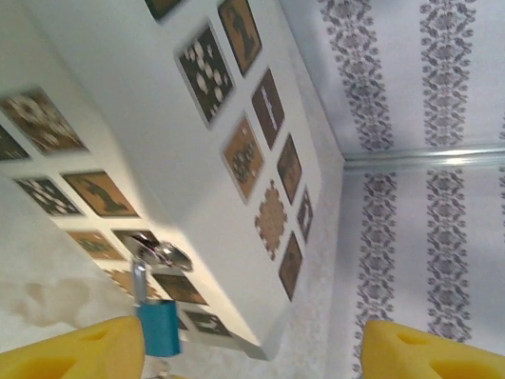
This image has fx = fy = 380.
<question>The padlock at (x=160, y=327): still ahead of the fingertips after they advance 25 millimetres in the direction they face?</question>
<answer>Yep.</answer>
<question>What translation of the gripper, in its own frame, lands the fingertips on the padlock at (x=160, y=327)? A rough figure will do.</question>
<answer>Left by 4 centimetres, then down by 6 centimetres, then forward by 6 centimetres.</answer>
